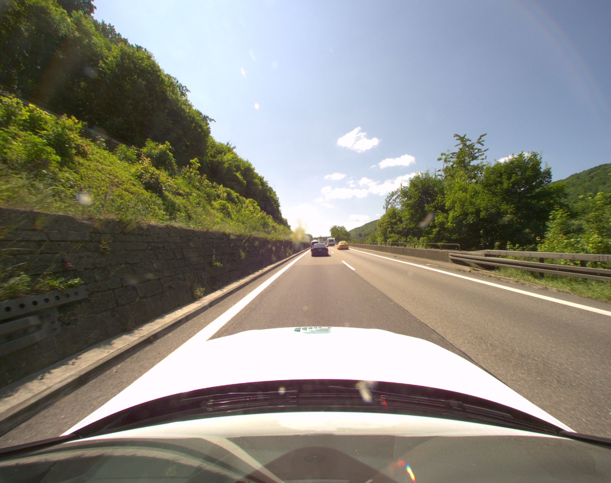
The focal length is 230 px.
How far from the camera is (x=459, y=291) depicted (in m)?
6.77

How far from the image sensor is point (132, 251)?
4428mm

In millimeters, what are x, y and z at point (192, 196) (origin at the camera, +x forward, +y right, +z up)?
(12579, -6424, 2383)

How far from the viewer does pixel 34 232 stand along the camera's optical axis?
2.98 metres

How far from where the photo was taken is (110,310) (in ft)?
11.9

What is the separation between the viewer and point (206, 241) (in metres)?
7.55

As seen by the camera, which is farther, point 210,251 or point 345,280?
point 345,280

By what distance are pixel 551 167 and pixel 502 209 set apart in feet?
17.6

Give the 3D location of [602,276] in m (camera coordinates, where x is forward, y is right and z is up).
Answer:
(5.91, 7.58, -0.92)

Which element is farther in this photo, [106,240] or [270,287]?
[270,287]

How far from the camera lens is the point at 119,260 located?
4.10 m

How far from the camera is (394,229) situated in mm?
34122

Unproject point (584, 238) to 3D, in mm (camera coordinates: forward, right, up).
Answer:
(9643, 11579, 60)

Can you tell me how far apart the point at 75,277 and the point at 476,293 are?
28.7 ft

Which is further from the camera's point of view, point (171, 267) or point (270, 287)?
point (270, 287)

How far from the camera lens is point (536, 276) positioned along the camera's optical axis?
8.10m

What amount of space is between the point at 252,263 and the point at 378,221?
108 feet

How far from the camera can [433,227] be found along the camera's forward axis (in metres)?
23.5

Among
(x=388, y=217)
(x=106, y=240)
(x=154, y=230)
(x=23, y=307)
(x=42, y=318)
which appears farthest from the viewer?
(x=388, y=217)

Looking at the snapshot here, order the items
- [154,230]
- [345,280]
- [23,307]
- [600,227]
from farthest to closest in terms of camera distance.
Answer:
[600,227]
[345,280]
[154,230]
[23,307]

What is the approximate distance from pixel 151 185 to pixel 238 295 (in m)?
6.14

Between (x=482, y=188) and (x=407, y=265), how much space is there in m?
11.2

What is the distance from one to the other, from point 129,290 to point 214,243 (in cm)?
419
